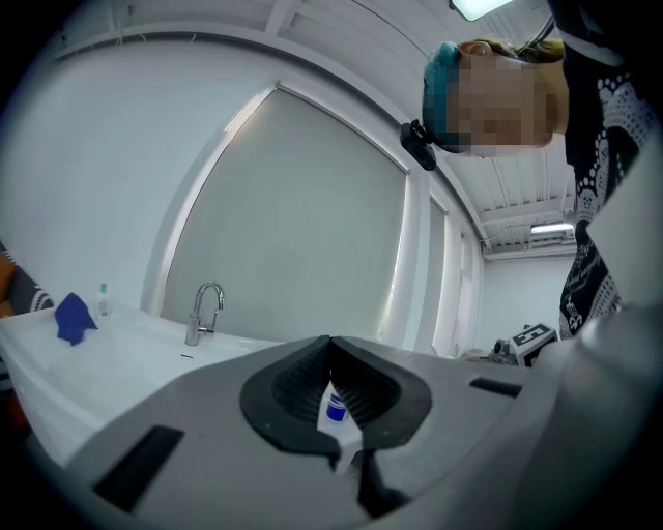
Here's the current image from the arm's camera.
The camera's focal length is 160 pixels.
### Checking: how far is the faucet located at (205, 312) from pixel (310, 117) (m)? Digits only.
1.547

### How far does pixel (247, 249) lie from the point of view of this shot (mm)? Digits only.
766

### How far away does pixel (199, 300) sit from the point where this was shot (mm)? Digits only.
449

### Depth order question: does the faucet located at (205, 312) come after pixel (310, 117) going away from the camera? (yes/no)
No.

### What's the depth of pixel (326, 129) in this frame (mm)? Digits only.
1067

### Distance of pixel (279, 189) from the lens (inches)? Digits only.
34.0

